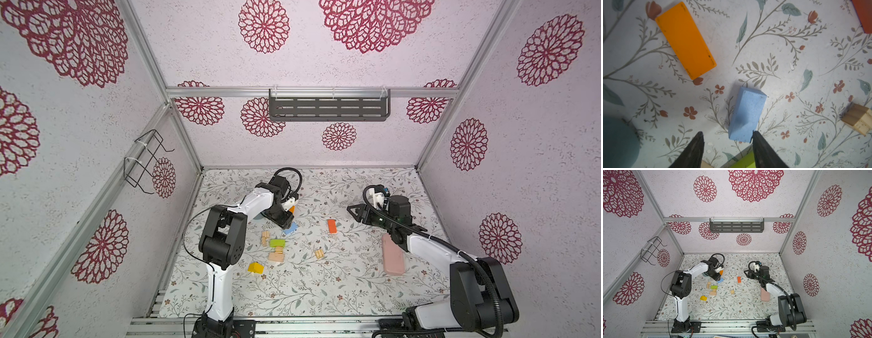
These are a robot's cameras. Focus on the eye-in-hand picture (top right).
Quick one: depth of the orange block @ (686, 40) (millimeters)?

86 millimeters

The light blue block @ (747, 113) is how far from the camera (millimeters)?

108 millimeters

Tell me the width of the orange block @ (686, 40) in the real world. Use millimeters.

29 millimeters

